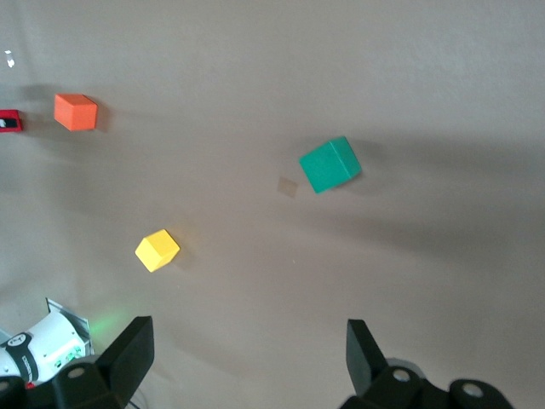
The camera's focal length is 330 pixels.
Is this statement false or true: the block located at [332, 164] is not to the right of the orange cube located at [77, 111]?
false
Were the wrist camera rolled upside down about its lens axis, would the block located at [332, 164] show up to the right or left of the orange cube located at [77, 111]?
left
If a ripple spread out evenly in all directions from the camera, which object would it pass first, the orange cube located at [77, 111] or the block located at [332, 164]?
the block
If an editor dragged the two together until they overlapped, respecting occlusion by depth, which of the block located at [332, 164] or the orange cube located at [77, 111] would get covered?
the orange cube
